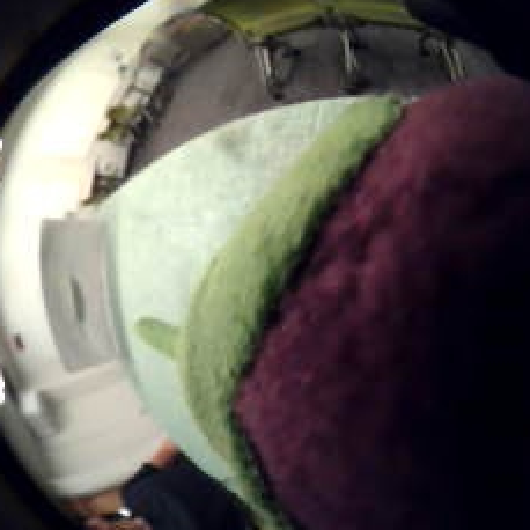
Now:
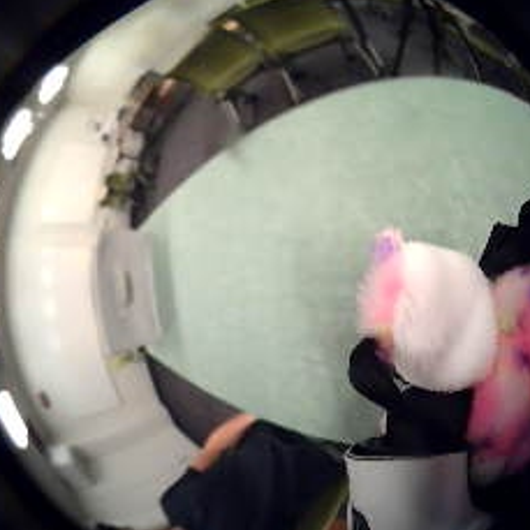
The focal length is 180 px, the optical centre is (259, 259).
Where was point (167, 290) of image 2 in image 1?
[123, 326]
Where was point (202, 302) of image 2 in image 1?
[160, 385]
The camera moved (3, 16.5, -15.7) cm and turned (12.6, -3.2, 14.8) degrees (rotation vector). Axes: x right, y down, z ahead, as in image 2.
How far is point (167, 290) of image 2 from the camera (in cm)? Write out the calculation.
Match in image 1: (123, 326)
Lens distortion: too large to triangulate
Estimated depth ~ 40.0 cm
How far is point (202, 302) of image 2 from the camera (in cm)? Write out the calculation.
Match in image 1: (160, 385)
Lens distortion: too large to triangulate
Estimated depth ~ 31.2 cm
